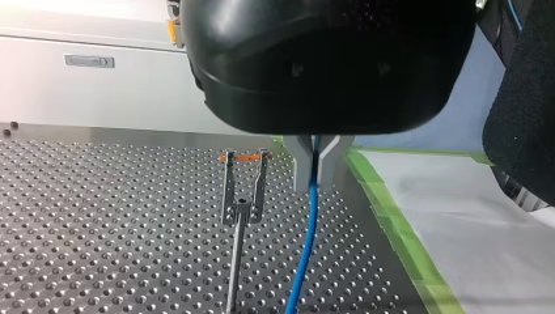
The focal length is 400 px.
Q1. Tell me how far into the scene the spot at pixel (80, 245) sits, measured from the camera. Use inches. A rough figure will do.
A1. roughly 16 in

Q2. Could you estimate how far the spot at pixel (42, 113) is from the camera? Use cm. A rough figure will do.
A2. roughly 108 cm

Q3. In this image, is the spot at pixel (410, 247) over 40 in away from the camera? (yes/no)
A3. no

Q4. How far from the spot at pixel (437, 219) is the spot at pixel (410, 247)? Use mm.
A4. roughly 103 mm

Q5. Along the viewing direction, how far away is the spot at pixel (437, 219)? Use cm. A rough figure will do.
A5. roughly 57 cm

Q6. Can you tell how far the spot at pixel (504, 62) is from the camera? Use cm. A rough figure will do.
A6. roughly 104 cm

